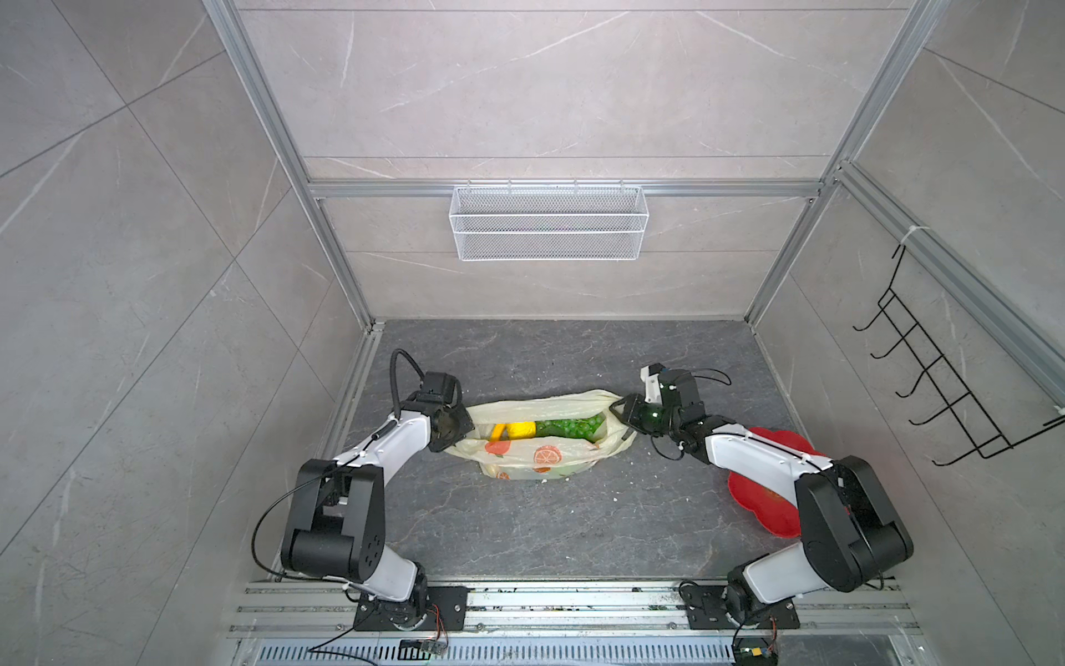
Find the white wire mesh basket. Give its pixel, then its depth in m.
(578, 227), 0.902 m
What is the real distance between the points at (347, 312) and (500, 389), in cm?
52.6
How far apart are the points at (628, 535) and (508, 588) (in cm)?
26.4
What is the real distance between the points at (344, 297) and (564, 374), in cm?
66.4
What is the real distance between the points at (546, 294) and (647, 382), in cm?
46.9
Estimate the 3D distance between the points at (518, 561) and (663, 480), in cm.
36.3
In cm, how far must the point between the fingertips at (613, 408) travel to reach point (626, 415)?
10.5
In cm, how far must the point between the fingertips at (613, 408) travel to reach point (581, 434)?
10.6
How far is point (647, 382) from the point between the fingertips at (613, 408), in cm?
10.7
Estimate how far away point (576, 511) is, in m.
0.867
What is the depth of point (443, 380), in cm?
75.6
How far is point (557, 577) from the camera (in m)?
0.798
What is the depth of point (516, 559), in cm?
81.0
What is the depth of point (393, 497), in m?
0.886
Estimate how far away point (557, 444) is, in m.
0.829
